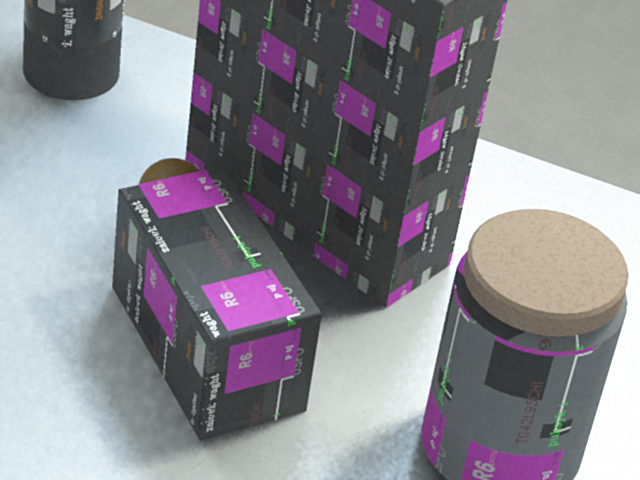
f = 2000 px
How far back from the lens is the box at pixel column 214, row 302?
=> 100 cm
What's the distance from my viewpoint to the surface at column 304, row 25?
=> 106 cm
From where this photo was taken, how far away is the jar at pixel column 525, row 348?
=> 94 cm
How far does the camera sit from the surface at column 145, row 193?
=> 106 cm
